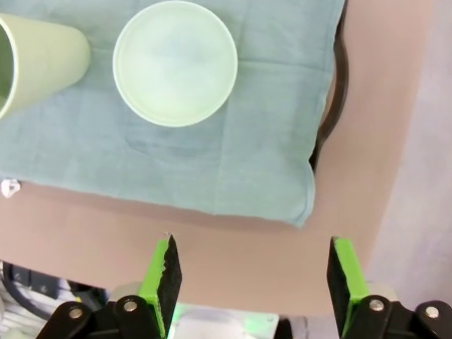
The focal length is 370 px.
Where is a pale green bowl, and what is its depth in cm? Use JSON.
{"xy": [174, 55], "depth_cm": 33.6}
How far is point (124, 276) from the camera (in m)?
0.445
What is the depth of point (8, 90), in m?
0.287
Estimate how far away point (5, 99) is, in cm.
27.9
